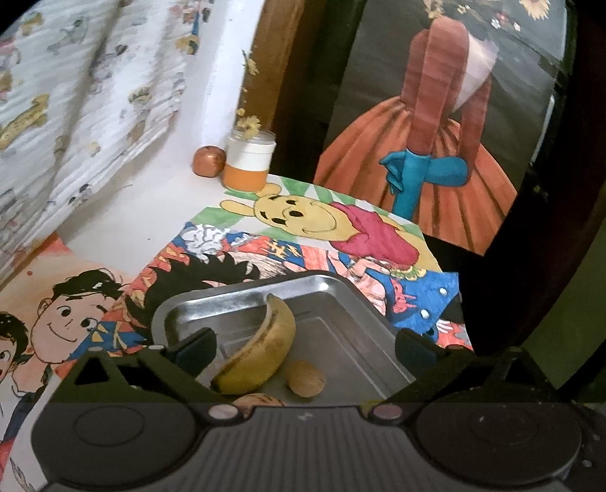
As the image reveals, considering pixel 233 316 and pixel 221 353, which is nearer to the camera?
pixel 221 353

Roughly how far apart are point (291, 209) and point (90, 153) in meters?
0.325

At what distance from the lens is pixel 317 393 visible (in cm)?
19.0

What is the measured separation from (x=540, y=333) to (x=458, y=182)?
51.0 centimetres

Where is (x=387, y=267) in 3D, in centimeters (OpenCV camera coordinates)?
(10.5, 0.6, 34.8)

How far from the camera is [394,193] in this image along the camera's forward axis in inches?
29.25

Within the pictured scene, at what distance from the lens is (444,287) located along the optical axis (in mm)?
337

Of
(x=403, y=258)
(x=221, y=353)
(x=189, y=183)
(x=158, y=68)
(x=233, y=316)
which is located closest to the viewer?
(x=221, y=353)

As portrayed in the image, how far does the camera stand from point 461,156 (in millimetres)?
646

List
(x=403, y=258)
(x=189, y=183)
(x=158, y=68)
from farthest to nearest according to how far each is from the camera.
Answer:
(x=189, y=183)
(x=403, y=258)
(x=158, y=68)

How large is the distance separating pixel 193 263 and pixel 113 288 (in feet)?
0.311

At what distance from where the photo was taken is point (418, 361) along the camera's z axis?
4.33 inches

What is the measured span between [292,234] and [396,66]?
55.0 centimetres

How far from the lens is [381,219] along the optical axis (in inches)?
20.64

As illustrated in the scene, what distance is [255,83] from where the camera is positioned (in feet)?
1.492

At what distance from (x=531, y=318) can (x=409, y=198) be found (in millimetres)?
524

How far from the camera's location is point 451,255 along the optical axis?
809 mm

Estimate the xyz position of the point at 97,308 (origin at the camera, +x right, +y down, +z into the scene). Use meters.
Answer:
(-0.188, 0.042, 0.202)

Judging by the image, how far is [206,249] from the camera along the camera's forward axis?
0.319m

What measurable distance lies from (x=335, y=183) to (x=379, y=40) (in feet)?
1.400

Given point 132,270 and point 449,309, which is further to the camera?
point 449,309

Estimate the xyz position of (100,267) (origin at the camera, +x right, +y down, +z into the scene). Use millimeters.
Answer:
(-218, 5, 241)

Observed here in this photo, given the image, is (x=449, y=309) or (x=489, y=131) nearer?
(x=449, y=309)
